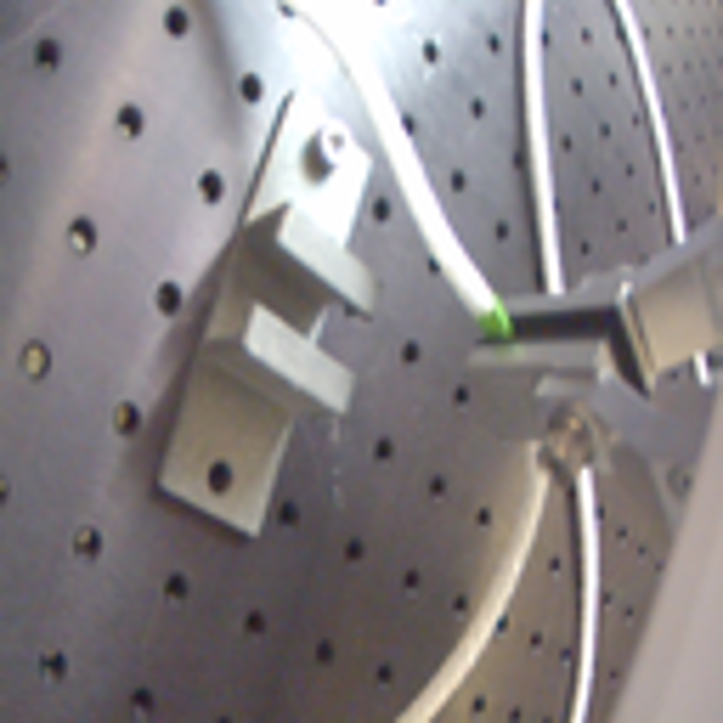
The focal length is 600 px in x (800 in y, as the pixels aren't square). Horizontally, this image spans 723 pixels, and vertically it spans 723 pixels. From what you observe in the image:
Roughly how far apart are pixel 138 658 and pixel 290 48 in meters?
0.129

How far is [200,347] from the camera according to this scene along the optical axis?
140 millimetres

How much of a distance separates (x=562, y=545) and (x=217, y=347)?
0.533 ft

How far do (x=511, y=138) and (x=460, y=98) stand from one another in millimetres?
27

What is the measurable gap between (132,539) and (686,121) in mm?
338

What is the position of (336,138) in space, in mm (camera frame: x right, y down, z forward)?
(-8, -47, 159)

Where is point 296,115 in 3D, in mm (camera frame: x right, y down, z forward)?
(-19, -51, 154)

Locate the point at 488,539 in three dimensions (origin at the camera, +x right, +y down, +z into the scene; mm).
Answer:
(43, 46, 204)

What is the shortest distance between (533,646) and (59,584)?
181 millimetres

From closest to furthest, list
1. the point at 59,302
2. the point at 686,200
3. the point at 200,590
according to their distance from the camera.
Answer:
1. the point at 59,302
2. the point at 200,590
3. the point at 686,200

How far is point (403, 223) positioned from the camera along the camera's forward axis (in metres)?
0.181

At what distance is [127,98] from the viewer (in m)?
0.131

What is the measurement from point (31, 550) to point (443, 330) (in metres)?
0.131

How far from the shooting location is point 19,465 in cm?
11.7

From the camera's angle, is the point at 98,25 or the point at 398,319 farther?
the point at 398,319

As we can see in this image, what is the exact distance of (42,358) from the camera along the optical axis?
12.8 cm

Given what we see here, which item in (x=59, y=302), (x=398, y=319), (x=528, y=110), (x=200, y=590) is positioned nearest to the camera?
(x=59, y=302)

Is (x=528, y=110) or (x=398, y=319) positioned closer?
(x=398, y=319)

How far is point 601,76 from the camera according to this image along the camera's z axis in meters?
0.253

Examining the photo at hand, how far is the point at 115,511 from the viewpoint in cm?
13.1

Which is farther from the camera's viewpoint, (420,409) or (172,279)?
(420,409)

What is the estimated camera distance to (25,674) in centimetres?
11.6

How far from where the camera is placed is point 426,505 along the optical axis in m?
0.187
